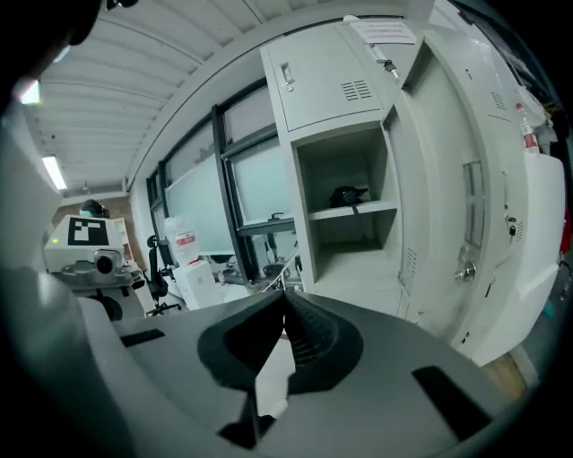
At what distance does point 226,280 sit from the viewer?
1722 millimetres

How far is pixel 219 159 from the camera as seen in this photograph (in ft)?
4.14

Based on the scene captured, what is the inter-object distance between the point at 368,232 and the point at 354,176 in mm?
315

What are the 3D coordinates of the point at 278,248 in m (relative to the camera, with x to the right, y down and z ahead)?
(-0.080, 0.197, 1.337)

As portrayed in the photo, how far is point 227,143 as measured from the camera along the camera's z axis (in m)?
1.30

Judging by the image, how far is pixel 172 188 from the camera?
1.92 metres

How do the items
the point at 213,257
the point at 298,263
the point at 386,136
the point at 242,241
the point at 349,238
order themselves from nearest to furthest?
the point at 386,136 → the point at 349,238 → the point at 298,263 → the point at 242,241 → the point at 213,257

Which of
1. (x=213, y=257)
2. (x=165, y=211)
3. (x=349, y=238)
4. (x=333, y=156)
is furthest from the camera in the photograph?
(x=165, y=211)

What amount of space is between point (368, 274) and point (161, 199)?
3.25 meters

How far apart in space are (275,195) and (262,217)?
0.869 ft

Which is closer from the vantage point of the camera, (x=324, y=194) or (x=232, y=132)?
(x=324, y=194)

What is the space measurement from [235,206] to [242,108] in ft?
3.62

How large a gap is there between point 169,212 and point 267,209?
2184 mm

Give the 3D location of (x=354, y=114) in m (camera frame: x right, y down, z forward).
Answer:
(0.170, -0.285, 0.254)

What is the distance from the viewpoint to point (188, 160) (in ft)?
5.30

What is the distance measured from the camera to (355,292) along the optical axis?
34.5cm

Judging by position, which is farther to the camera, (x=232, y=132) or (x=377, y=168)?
(x=232, y=132)

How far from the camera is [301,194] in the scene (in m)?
0.36

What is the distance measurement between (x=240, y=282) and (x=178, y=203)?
5.466 ft

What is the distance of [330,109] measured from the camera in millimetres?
272

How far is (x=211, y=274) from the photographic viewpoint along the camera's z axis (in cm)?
125.3

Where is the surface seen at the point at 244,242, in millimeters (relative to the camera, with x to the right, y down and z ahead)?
(-470, 151, 1472)

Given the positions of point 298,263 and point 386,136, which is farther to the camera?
point 298,263
